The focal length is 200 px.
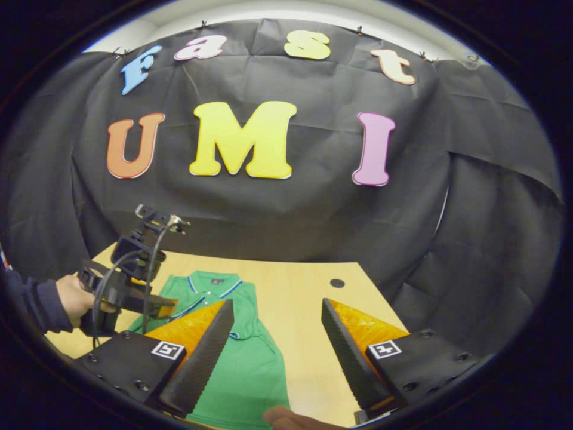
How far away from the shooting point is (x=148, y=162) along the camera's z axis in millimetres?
563

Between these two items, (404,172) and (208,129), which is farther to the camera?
(404,172)

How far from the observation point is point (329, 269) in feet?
2.352

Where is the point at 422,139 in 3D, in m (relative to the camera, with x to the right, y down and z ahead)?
(0.589, -0.370, 0.600)

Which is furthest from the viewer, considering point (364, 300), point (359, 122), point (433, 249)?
point (433, 249)

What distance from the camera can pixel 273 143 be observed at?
0.597 meters

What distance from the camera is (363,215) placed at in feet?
2.296

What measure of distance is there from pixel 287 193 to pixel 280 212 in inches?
3.12

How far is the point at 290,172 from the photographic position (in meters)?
0.630

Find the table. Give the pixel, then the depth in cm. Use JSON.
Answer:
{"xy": [298, 298], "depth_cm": 52.9}

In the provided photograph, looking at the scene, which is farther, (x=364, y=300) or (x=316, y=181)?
(x=316, y=181)

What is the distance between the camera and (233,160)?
60.4 cm

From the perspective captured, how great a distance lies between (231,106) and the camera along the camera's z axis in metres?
0.550

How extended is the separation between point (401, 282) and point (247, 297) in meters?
0.796

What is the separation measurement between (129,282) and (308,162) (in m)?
0.625

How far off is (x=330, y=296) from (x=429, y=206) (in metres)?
0.621

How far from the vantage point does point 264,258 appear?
73.9 cm

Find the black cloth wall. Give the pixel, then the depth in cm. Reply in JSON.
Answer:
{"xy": [275, 209], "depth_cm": 66.2}

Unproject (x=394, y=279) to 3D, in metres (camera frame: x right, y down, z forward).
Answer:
(0.552, 0.365, 0.809)
